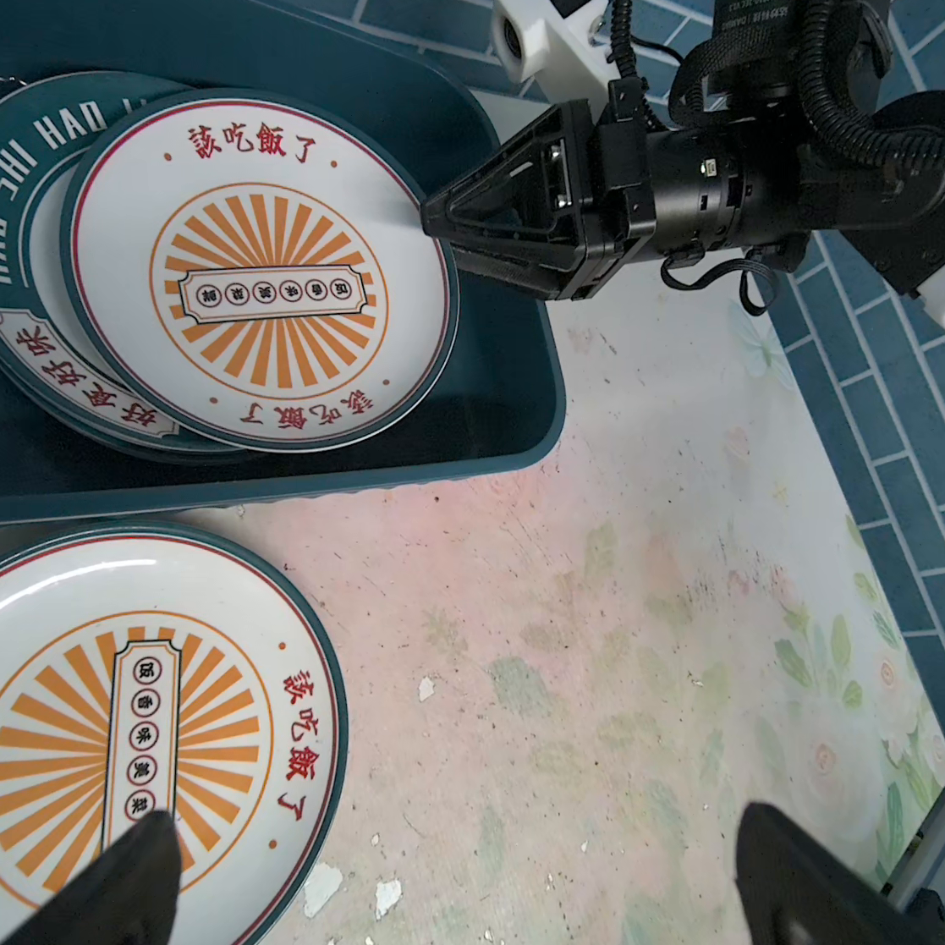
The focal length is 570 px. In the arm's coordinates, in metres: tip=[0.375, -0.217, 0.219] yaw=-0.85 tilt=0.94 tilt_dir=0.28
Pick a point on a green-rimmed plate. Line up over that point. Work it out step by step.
Green-rimmed plate: at (4, 211)
Going straight down, the gripper lands at: (222, 767)
Gap right in the picture ≈ -0.123 m
Gap up in the picture ≈ 0.209 m
Picture right, in the arm's axes = (cos(yaw), sin(yaw)) = (cos(-0.85), sin(-0.85)) = (0.660, -0.751)
Picture up, in the arm's axes = (-sin(yaw), cos(yaw)) = (0.751, 0.660)
Move = gap right · picture right + gap up · picture up = -0.123 · (0.660, -0.751) + 0.209 · (0.751, 0.660) = (0.076, 0.230) m
Goal = tip + move = (0.375, -0.217) + (0.076, 0.230) = (0.451, 0.013) m
Length of the move = √(0.076² + 0.230²) = 0.242 m
Lined up before moving (within 0.02 m)? 0.242 ≥ 0.02, so no
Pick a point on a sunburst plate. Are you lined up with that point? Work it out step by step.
Sunburst plate: at (262, 272)
Going straight down, the gripper lands at: (222, 767)
Gap right in the picture ≈ -0.018 m, after correcting for the viewing angle (in raw pixels, the point is right of the landing spot)
Gap up in the picture ≈ 0.219 m
Picture right, in the arm's axes = (cos(yaw), sin(yaw)) = (cos(-0.85), sin(-0.85)) = (0.660, -0.751)
Picture up, in the arm's axes = (-sin(yaw), cos(yaw)) = (0.751, 0.660)
Move = gap right · picture right + gap up · picture up = -0.018 · (0.660, -0.751) + 0.219 · (0.751, 0.660) = (0.153, 0.158) m
Goal = tip + move = (0.375, -0.217) + (0.153, 0.158) = (0.528, -0.059) m
Length of the move = √(0.153² + 0.158²) = 0.220 m
Lined up (within 0.02 m)? 0.220 ≥ 0.02, so no
